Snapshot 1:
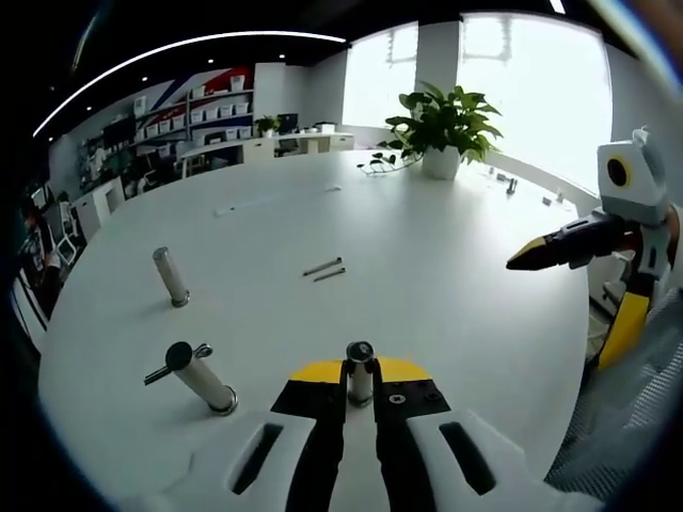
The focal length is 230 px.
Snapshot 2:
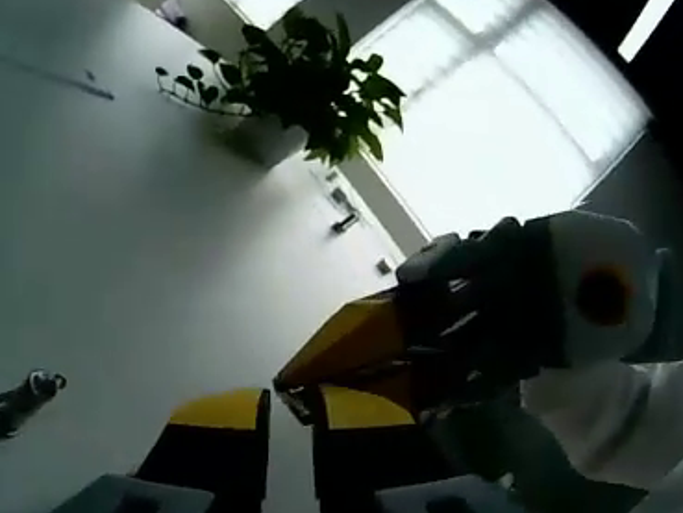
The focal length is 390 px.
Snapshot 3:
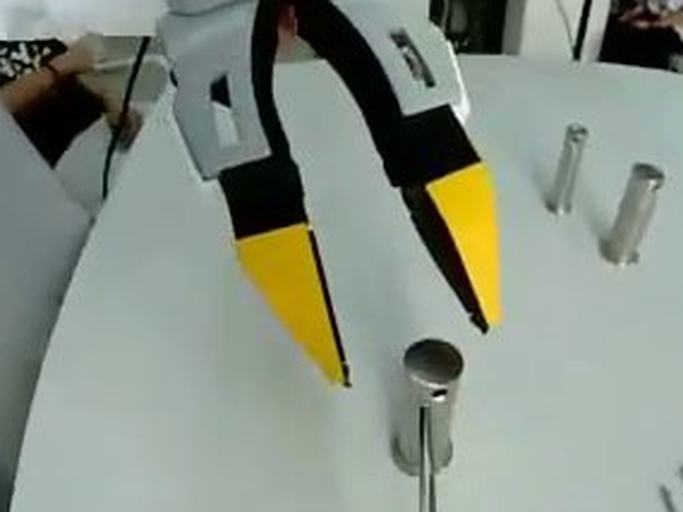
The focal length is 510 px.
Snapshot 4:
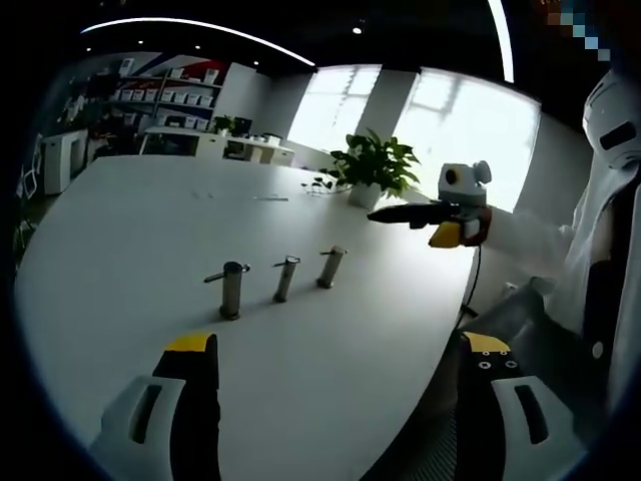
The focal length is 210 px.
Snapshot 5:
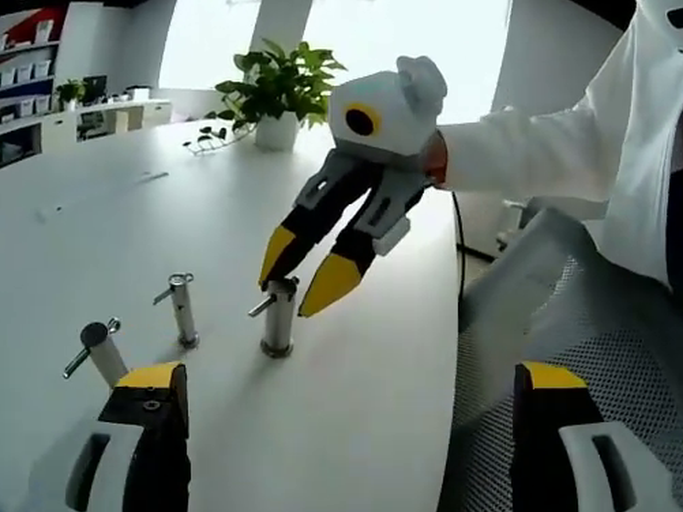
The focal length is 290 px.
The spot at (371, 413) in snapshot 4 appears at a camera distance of sixteen centimetres.
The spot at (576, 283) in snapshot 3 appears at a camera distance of twenty-seven centimetres.
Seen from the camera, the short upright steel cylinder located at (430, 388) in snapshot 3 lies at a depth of fifteen centimetres.
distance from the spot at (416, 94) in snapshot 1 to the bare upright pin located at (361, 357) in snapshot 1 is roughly eighty-one centimetres
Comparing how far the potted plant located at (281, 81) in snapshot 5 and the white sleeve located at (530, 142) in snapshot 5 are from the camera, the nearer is the white sleeve.
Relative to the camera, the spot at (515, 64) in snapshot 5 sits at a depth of one hundred sixty-two centimetres.
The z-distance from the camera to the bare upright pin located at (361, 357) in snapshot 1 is ten centimetres.
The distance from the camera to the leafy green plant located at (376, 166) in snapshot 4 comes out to eighty-four centimetres.
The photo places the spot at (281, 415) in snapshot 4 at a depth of thirteen centimetres.
